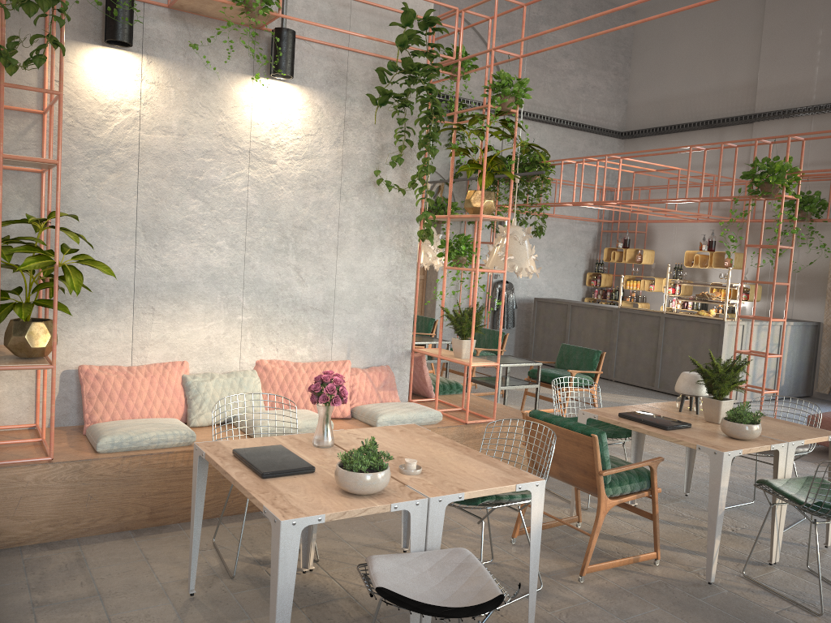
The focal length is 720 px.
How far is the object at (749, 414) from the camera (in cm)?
548.9
